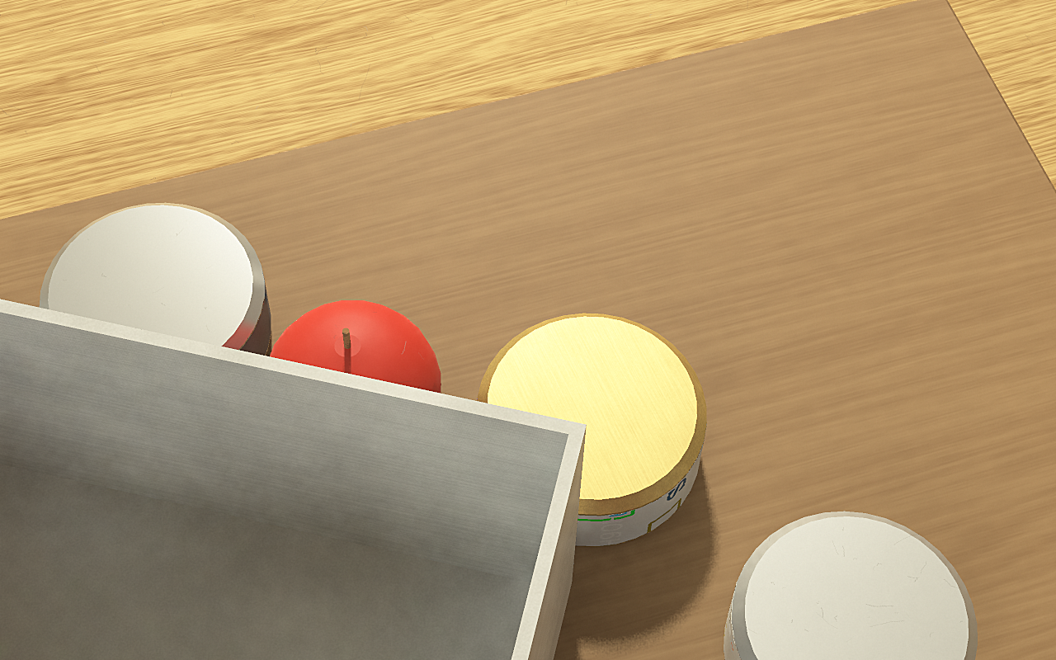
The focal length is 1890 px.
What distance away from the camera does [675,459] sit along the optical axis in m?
0.682

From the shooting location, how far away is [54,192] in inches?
65.60

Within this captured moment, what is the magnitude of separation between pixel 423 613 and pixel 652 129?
0.792 ft

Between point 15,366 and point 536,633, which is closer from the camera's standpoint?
point 536,633

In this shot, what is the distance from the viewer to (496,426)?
0.597 m

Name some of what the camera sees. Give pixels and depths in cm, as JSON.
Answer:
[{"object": "can", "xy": [619, 410], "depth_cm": 69.2}]

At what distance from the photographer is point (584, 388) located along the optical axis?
0.697 m

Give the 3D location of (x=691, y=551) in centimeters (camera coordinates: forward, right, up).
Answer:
(70.2, 6.1, -8.2)

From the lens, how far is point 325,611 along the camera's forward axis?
2.241 ft

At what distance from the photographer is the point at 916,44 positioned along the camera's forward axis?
83.3 cm

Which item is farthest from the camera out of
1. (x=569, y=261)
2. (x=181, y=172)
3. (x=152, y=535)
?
(x=181, y=172)

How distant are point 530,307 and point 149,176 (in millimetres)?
988

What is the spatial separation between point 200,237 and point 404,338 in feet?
0.332

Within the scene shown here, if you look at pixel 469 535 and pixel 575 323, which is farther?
pixel 575 323

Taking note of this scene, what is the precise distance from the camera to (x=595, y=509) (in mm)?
674

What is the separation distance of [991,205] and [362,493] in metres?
0.301

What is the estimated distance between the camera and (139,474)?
0.691 metres

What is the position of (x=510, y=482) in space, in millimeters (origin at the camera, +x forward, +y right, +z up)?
(627, -6, -50)
